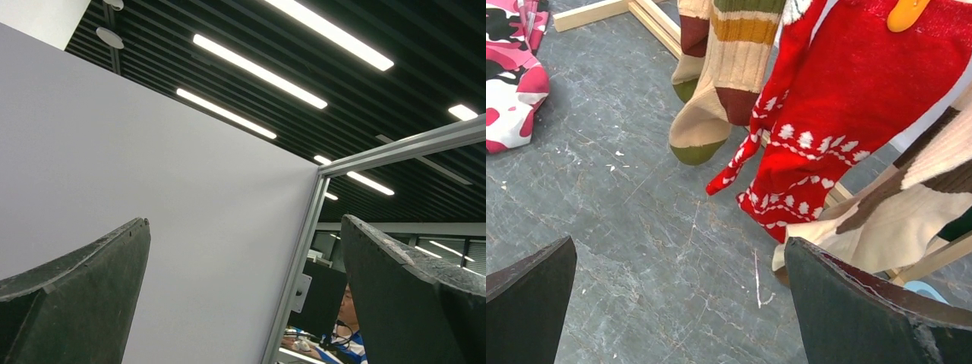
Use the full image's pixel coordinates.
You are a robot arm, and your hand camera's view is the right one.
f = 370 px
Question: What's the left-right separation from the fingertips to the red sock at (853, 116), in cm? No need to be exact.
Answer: The horizontal offset in the image from the tool tip to the red sock at (853, 116) is 11 cm to the right.

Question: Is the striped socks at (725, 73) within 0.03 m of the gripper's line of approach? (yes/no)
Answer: no

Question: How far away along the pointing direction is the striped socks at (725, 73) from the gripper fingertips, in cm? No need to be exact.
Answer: For the fingertips to be even with the striped socks at (725, 73), the arm must advance 19 cm.

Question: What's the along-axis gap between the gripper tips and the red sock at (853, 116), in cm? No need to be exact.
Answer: The gripper's remaining advance to be level with the red sock at (853, 116) is 10 cm.

